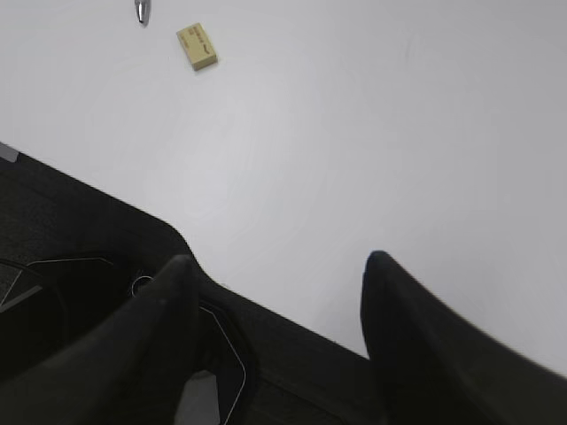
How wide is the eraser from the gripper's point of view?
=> Somewhere near 0.021 meters.
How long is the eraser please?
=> Maybe 0.035 meters.
